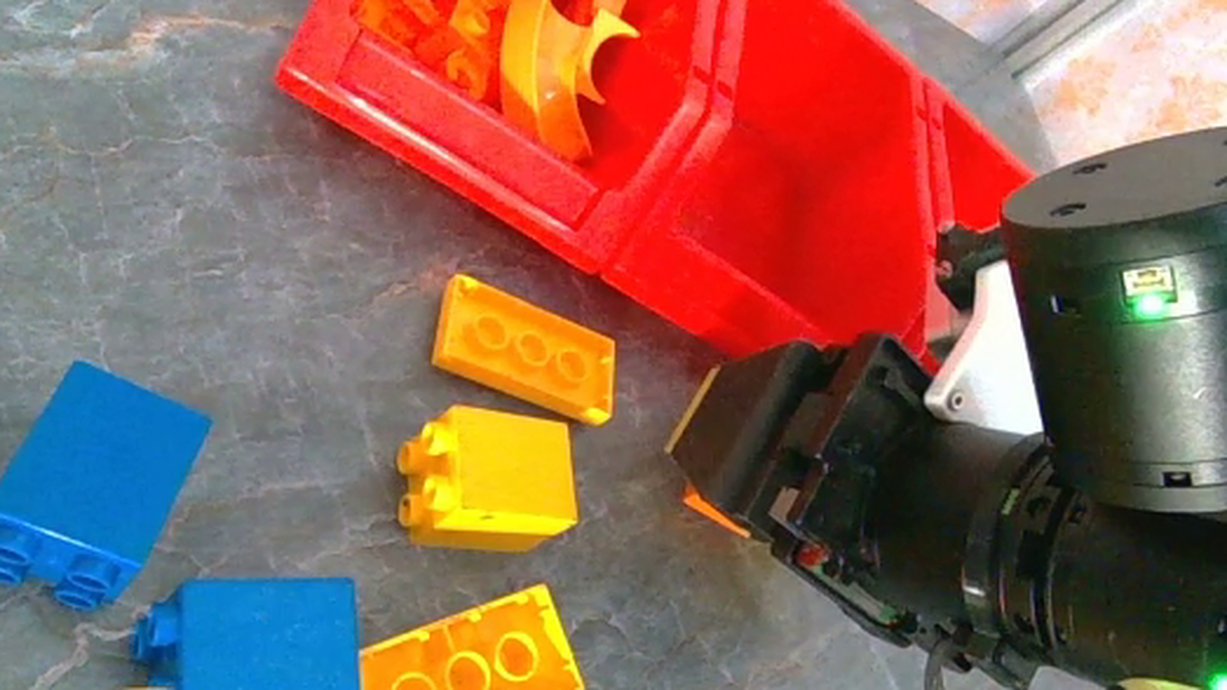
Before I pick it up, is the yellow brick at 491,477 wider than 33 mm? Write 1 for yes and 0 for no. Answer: 1
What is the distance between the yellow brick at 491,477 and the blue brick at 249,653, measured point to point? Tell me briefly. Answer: Roughly 79 mm in a straight line.
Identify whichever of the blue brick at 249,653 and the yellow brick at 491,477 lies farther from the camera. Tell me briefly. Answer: My answer is the yellow brick.
